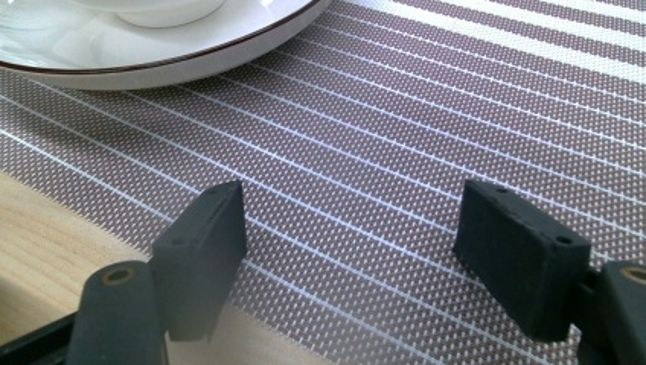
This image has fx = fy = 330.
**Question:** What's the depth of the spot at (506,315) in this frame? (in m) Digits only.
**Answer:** 0.095

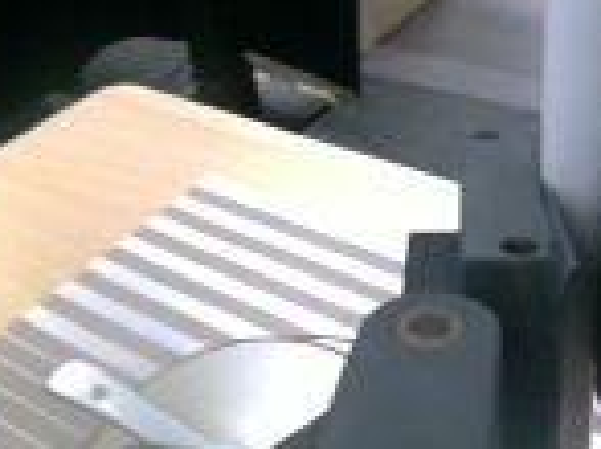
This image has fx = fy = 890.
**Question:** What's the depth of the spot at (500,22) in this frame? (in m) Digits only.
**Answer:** 2.116

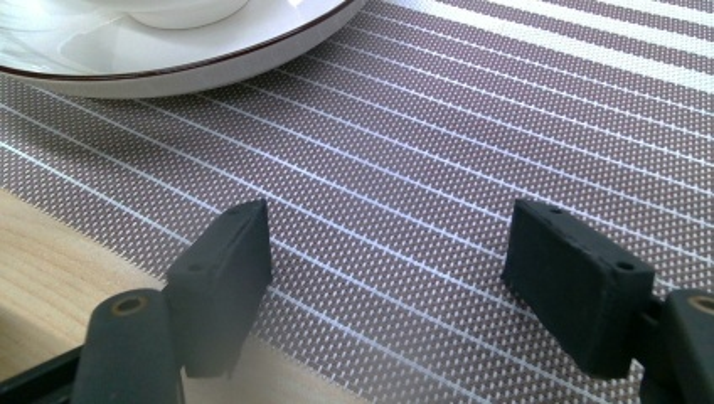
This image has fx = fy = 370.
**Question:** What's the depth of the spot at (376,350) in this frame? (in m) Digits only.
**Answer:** 0.096

